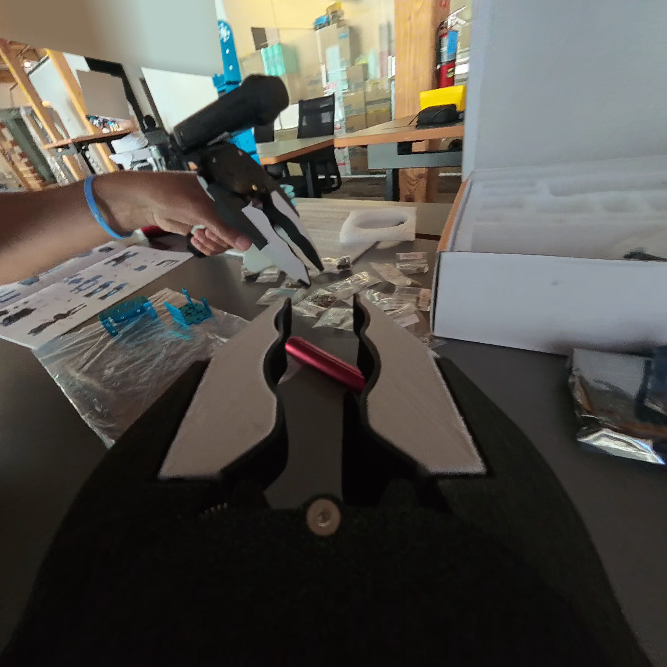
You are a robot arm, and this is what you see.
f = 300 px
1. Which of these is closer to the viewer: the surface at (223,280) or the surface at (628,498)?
The surface at (628,498)
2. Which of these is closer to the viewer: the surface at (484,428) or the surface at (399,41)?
The surface at (484,428)
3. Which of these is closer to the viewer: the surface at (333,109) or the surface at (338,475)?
The surface at (338,475)
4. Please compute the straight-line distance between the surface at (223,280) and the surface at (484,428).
Roughly 0.446 meters
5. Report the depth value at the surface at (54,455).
Roughly 0.237 meters
